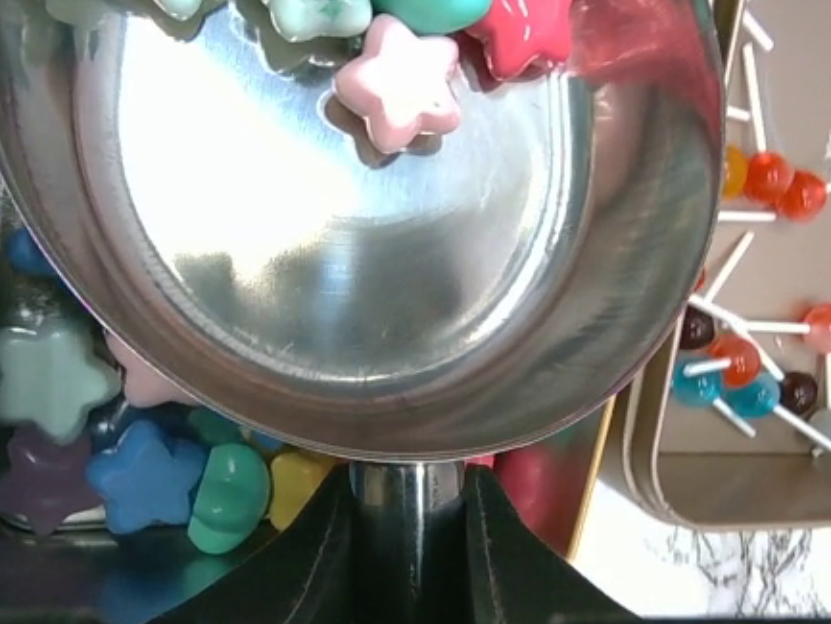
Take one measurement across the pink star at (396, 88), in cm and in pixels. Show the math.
True size ≈ 2.3 cm
Edges: (394, 17), (398, 150)
Size in the image = sqrt((398 - 394)^2 + (150 - 17)^2) = 133 px
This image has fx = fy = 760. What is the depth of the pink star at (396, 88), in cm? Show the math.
Distance = focal length * true size / size in the image = 760 * 2.3 / 133 = 13.1 cm
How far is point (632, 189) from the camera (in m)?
0.151
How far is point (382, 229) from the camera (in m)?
0.143
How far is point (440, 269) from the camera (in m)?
0.148
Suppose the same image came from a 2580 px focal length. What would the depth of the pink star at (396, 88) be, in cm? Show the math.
Distance = focal length * true size / size in the image = 2580 * 2.3 / 133 = 44.6 cm
